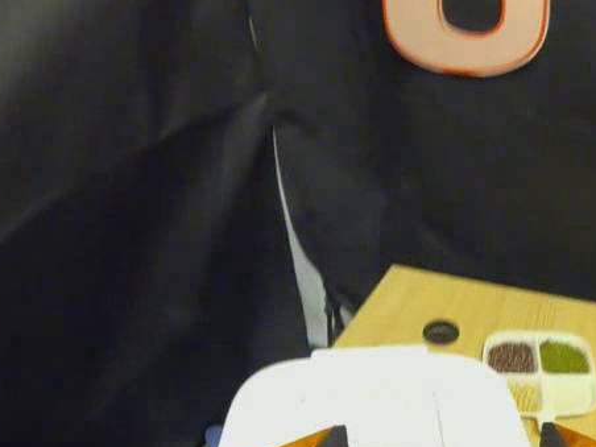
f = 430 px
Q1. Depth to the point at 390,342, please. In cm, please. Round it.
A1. roughly 60 centimetres

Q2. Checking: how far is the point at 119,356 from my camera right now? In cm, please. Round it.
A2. roughly 71 centimetres

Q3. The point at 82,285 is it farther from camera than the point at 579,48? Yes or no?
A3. yes

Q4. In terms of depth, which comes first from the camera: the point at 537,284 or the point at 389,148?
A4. the point at 537,284

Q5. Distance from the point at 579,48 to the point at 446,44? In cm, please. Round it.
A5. roughly 22 centimetres

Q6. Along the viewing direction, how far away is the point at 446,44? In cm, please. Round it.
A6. roughly 62 centimetres

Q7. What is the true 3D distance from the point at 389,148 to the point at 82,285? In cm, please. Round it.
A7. roughly 63 centimetres

